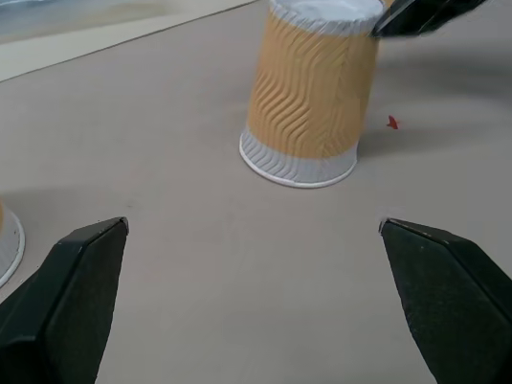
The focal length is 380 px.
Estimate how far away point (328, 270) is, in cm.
17.5
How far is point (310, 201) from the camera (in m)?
0.21
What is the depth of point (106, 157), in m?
0.23
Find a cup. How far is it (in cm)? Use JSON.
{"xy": [319, 52], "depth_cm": 17.3}
